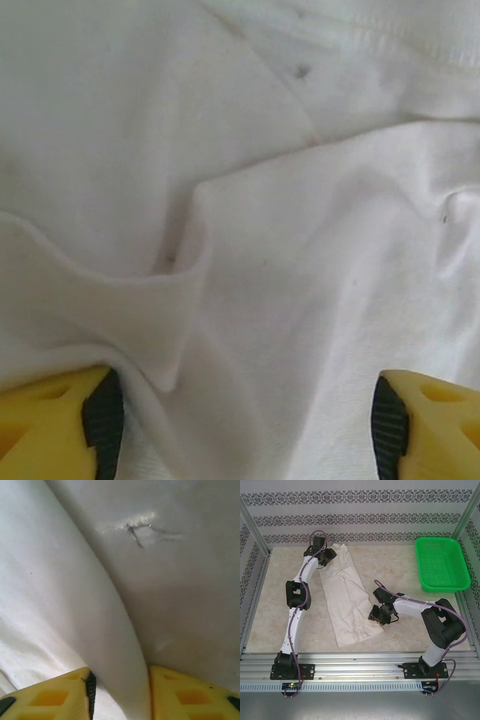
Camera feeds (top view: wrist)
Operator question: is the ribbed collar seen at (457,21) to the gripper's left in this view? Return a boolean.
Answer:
False
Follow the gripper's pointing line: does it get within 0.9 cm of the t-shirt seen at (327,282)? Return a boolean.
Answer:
False
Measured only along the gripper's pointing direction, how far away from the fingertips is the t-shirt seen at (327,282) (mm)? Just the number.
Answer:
34
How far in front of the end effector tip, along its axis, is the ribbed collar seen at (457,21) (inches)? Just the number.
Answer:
2.1
